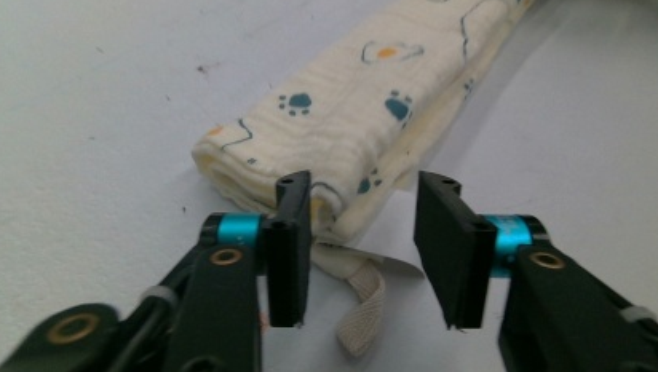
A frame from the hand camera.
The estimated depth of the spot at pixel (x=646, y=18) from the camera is 28.3 cm.
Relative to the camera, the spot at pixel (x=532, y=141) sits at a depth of 18.6 cm.
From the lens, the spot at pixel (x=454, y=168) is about 16.9 cm away.
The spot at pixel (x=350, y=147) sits 10.9 cm from the camera.
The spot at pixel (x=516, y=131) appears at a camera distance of 18.9 cm.
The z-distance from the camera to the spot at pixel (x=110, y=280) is 12.2 cm.
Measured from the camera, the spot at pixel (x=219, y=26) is 21.4 cm away.
